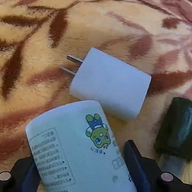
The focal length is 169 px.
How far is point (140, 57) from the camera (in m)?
0.148
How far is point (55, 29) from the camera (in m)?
0.145
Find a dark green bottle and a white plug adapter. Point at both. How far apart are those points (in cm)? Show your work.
Dark green bottle: pixel (179, 131), depth ≈ 11.0 cm
White plug adapter: pixel (110, 87), depth ≈ 11.4 cm
Gap in the image plane ≈ 6.0 cm
Depth gap = 11.4 - 11.0 = 0.4 cm
Straight-line distance = √(gap in the image plane² + depth gap²) = √(6.0² + 0.4²) = 6.0 cm
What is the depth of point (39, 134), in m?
0.084
